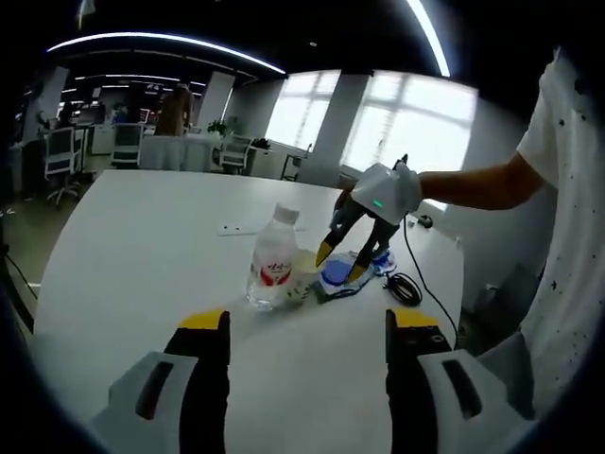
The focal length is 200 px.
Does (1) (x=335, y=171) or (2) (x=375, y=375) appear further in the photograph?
(1) (x=335, y=171)

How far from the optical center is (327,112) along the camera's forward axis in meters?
3.094

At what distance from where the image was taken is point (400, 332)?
0.264 feet

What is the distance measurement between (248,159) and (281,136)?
46.48 inches

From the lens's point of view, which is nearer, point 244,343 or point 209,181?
point 244,343

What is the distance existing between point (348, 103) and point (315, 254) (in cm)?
325.1

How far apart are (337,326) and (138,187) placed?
0.750m

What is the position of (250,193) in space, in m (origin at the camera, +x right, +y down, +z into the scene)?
(-0.247, -0.135, 0.834)

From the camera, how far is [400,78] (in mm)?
2163

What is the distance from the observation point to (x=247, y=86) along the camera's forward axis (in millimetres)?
5026

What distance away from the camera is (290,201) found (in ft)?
2.921

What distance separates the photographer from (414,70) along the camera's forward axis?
76.15 inches

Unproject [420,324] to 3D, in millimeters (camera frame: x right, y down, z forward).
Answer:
(59, 53, 83)

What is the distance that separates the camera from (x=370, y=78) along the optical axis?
2.477 metres

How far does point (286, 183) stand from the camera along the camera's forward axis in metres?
1.239

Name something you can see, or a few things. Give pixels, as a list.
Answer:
- cable [406, 284]

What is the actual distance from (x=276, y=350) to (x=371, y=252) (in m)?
0.204

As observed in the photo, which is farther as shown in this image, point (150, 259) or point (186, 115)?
point (186, 115)
